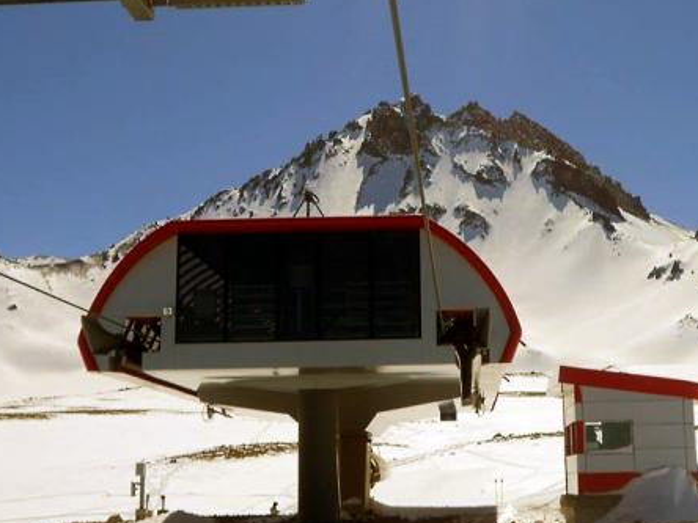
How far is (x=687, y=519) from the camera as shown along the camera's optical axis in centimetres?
2400

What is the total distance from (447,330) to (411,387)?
6.34 m

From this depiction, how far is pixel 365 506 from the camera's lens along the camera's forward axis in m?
29.1

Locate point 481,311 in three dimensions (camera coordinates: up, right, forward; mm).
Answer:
(-1084, 2862, 19269)

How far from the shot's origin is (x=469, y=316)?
21.3 metres

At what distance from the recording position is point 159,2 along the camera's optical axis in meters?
6.06

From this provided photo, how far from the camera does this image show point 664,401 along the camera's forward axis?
2681 cm

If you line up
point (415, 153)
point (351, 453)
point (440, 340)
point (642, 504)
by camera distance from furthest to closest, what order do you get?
point (351, 453) > point (642, 504) > point (440, 340) > point (415, 153)

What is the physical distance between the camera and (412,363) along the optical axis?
20563 millimetres

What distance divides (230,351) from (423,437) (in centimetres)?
4000

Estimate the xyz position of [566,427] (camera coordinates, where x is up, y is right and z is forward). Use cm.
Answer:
(-523, 683, 2808)

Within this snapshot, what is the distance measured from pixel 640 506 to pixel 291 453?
30710 millimetres

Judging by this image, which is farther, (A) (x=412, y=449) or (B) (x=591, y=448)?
(A) (x=412, y=449)

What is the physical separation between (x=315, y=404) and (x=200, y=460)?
2589 cm

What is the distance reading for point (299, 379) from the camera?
23.7 m

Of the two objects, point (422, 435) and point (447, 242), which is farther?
point (422, 435)

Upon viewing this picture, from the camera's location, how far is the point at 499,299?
70.0 feet

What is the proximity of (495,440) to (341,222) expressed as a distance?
113 feet

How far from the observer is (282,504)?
3566cm

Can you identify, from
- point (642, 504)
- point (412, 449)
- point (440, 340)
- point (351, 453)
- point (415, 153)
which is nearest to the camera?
point (415, 153)

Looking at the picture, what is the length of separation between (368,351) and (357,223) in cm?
295

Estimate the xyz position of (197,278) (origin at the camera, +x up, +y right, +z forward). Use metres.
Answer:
(-0.41, -3.61, 21.51)

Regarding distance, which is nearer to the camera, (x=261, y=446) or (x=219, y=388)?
(x=219, y=388)
